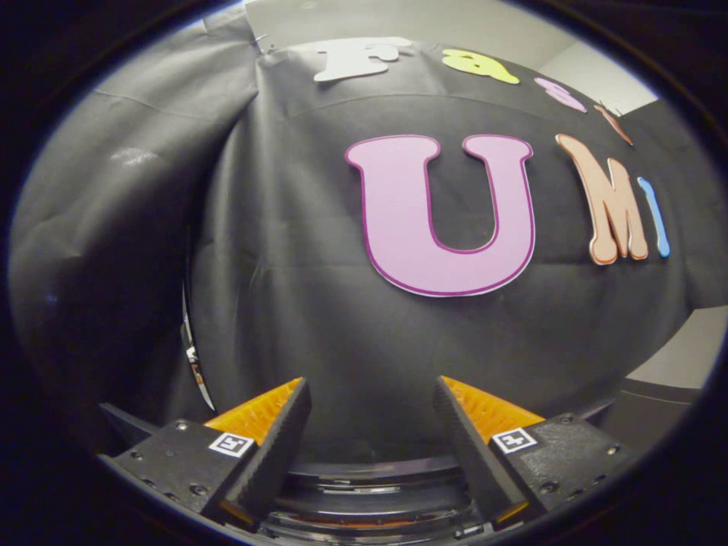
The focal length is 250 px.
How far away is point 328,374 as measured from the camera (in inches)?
13.57

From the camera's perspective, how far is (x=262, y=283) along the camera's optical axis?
13.72 inches

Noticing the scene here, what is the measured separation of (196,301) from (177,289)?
0.04 m

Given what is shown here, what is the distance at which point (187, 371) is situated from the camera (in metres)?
0.26

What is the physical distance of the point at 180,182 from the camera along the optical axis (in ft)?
0.76

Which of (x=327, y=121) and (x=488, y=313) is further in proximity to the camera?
(x=327, y=121)

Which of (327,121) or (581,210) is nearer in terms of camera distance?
(581,210)

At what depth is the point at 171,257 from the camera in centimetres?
24.7

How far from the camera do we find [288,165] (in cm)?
39.9

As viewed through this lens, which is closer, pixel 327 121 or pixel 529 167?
pixel 529 167

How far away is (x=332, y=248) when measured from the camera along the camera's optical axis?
0.37 m

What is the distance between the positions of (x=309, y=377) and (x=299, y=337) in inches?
2.90

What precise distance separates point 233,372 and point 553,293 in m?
0.48

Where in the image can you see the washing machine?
(372, 494)

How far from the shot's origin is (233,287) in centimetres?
29.1

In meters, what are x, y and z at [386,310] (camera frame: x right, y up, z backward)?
(0.032, -0.062, -0.351)

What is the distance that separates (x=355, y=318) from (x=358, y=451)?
0.28m

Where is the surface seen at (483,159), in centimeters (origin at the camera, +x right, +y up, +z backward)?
(18.6, 21.1, -32.4)
